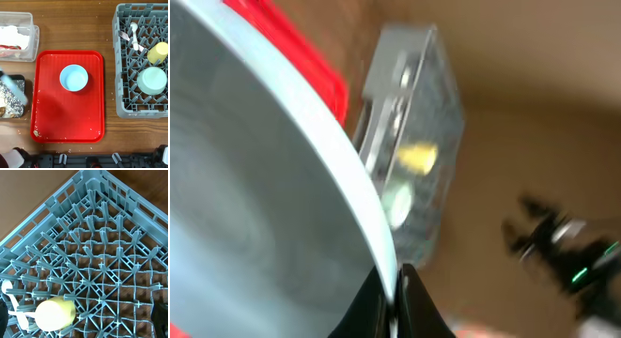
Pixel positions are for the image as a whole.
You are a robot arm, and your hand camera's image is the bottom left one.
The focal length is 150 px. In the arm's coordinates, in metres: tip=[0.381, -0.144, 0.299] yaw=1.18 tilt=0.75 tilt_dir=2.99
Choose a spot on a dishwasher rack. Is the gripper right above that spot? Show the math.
Dishwasher rack: at (118, 263)
Going straight down, the gripper lands at: (106, 302)
Error right in the image ≈ 0.036 m
Error up in the image ≈ 0.095 m
Image right, in the arm's axes = (cos(yaw), sin(yaw)) = (cos(1.18), sin(1.18)) = (0.381, 0.925)
Image up, in the arm's axes = (-sin(yaw), cos(yaw)) = (-0.925, 0.381)
Move = error right · image right + error up · image up = 0.036 · (0.381, 0.925) + 0.095 · (-0.925, 0.381) = (-0.074, 0.069) m
Target = tip + move = (0.381, -0.144) + (-0.074, 0.069) = (0.307, -0.075) m
Distance to move = √((-0.074)² + 0.069²) = 0.101 m
Lined up (within 0.02 m)? 0.101 ≥ 0.02, so no
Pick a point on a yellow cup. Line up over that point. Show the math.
Yellow cup: at (54, 314)
Going straight down, the gripper lands at: (106, 302)
Error right in the image ≈ -0.094 m
Error up in the image ≈ -0.021 m
Image right, in the arm's axes = (cos(yaw), sin(yaw)) = (cos(1.18), sin(1.18)) = (0.381, 0.925)
Image up, in the arm's axes = (-sin(yaw), cos(yaw)) = (-0.925, 0.381)
Move = error right · image right + error up · image up = -0.094 · (0.381, 0.925) + (-0.021) · (-0.925, 0.381) = (-0.016, -0.095) m
Target = tip + move = (0.381, -0.144) + (-0.016, -0.095) = (0.365, -0.239) m
Distance to move = √((-0.016)² + (-0.095)²) = 0.096 m
Lined up already (within 0.02 m)? 0.096 ≥ 0.02, so no
